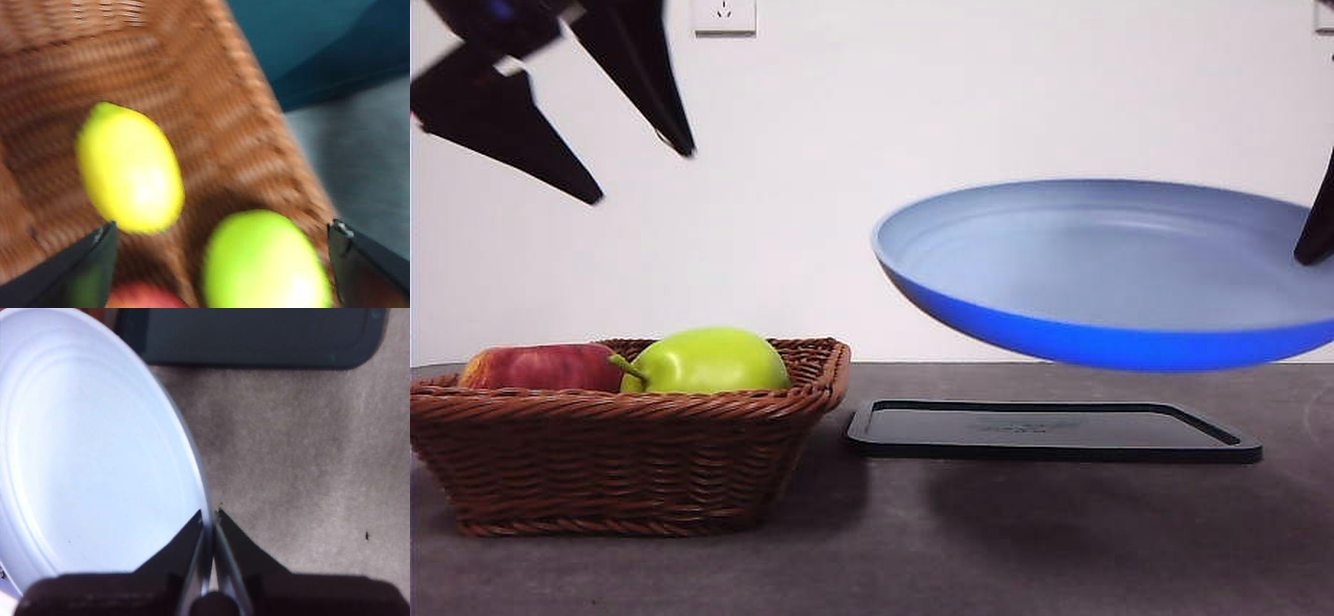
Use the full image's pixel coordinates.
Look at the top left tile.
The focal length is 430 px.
<question>Distance from camera: which is greater, the yellow lemon located at (x=130, y=168) or the spot at pixel (x=138, y=254)?</question>
<answer>spot at pixel (x=138, y=254)</answer>
<question>I want to know how far the basket located at (x=30, y=74) is from the camera. In cm, please.</question>
<answer>29.3</answer>
<question>Depth estimate for the spot at pixel (x=222, y=169), please. In cm, please.</question>
<answer>30.5</answer>
<question>The spot at pixel (x=275, y=0) is how far from the camera? In cm, please.</question>
<answer>37.4</answer>
<question>Find the depth of the spot at pixel (x=197, y=159). In cm, please.</question>
<answer>30.7</answer>
